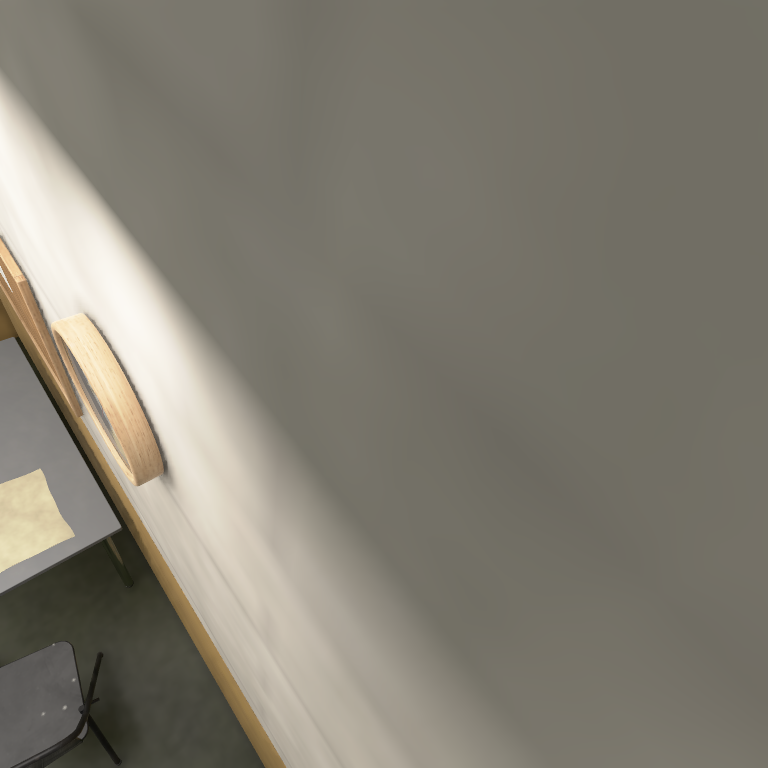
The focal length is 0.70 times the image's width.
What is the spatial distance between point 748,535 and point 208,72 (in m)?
0.28

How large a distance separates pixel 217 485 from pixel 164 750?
2.38 metres

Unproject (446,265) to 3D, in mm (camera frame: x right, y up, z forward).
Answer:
(21, 41, 187)

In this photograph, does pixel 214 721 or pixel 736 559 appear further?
pixel 214 721

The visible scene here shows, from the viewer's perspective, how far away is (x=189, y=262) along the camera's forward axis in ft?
1.27

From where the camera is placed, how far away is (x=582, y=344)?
0.515 ft

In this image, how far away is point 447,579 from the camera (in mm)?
285

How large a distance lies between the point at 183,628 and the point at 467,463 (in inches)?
113.51

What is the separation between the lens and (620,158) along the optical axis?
12.7cm

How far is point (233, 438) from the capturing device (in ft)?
1.63

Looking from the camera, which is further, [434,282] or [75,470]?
[75,470]

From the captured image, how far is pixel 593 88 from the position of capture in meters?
0.12

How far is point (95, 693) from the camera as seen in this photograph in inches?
95.95

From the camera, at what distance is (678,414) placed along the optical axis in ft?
0.47

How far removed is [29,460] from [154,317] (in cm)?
219.8

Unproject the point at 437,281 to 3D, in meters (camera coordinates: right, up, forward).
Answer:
(0.019, 0.036, 0.194)

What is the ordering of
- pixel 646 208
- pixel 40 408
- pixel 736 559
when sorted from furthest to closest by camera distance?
pixel 40 408 > pixel 736 559 > pixel 646 208

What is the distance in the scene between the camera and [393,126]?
0.585 ft

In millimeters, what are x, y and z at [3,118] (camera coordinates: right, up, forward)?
(-498, 347, 713)

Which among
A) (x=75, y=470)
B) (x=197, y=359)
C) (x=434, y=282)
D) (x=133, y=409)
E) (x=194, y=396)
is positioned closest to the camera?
(x=434, y=282)

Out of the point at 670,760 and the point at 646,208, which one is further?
the point at 670,760

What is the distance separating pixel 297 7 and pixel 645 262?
0.492 feet

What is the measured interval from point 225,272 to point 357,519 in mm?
177
